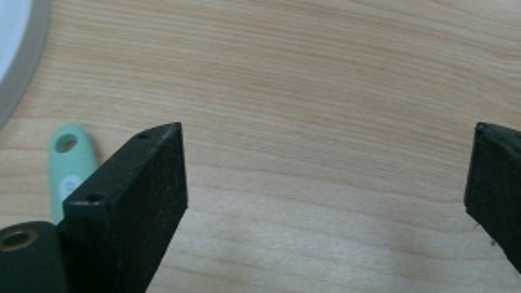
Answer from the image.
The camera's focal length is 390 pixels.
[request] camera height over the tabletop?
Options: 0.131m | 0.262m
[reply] 0.131m
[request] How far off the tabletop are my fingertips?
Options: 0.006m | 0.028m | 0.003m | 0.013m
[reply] 0.028m
